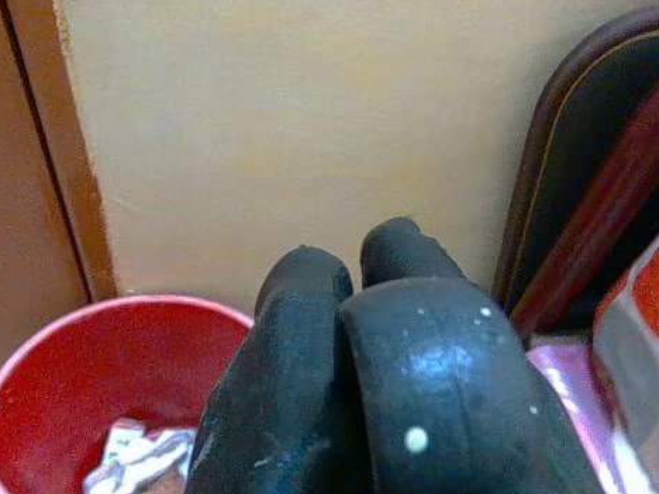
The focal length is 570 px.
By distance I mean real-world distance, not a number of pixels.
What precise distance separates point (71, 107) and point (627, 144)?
47.1 centimetres

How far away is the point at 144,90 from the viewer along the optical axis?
19.29 inches

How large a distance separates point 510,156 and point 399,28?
19.9cm

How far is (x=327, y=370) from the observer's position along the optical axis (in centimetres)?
6.5

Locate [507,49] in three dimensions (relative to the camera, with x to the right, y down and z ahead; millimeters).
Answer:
(160, -177, 509)

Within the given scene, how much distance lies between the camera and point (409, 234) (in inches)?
3.77

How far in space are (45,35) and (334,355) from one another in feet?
1.552

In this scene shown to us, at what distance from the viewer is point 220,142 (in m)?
0.538

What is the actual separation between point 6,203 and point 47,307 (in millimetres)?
165

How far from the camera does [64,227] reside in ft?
1.941

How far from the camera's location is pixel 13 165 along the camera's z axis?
0.527 m

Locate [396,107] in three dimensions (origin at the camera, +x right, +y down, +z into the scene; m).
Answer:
(0.063, -0.132, 0.536)

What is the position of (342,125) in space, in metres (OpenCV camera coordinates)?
(0.013, -0.116, 0.542)

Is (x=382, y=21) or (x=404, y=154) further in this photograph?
(x=404, y=154)

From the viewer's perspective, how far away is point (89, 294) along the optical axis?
669 mm

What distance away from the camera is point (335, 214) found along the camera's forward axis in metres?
0.625

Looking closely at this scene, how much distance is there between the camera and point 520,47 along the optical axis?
0.509 metres

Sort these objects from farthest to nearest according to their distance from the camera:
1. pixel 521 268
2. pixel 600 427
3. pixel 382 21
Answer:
pixel 521 268, pixel 600 427, pixel 382 21

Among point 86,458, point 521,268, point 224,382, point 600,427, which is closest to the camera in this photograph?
point 224,382

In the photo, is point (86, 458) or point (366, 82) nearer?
point (366, 82)

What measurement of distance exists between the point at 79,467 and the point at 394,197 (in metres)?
0.514

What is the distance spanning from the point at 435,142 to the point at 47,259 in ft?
1.428
